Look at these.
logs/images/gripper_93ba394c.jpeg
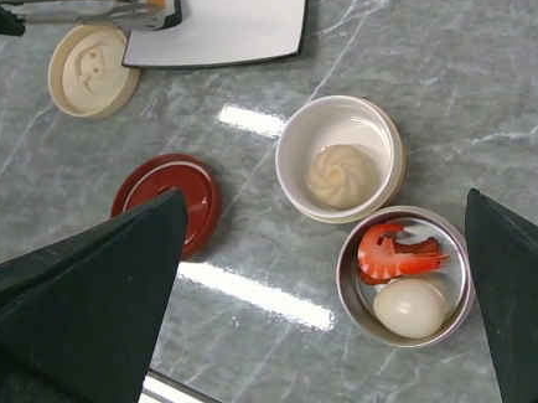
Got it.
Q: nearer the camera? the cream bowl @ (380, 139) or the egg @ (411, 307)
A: the egg
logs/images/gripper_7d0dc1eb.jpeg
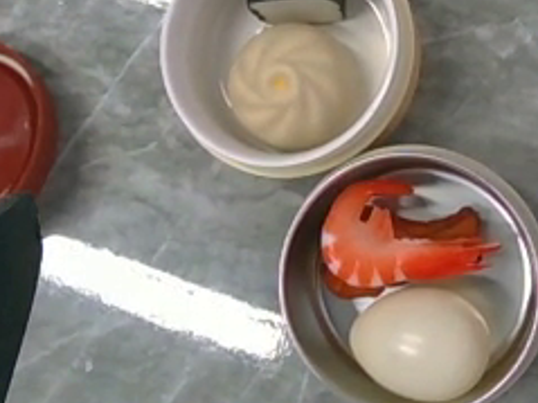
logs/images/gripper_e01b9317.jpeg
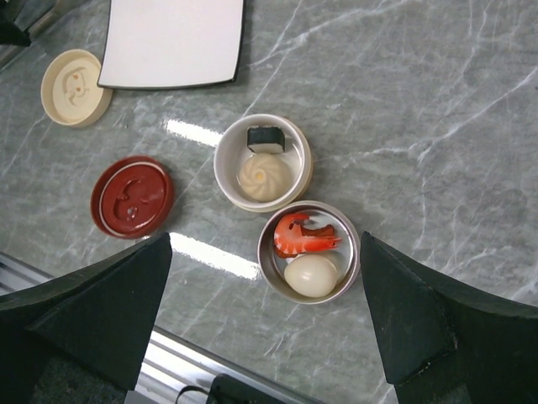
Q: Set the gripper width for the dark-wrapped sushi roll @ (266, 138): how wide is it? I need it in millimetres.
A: 44 mm
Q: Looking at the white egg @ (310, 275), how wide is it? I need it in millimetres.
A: 52 mm
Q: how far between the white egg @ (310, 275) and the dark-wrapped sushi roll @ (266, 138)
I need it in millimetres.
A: 163 mm
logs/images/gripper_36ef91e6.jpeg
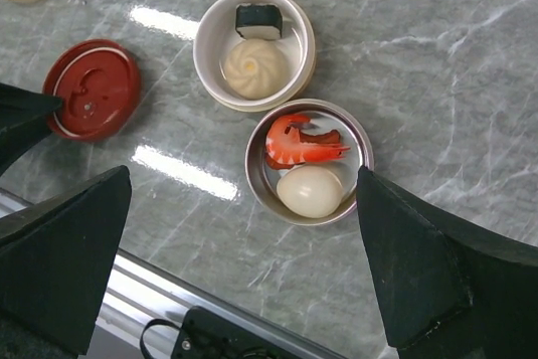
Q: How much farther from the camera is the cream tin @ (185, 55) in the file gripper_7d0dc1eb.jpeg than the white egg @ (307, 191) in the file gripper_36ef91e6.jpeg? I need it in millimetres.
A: 56 mm
